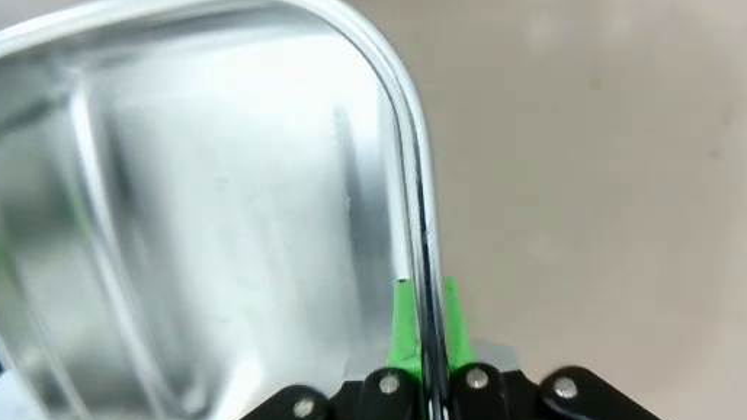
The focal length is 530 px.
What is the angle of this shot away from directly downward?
29°
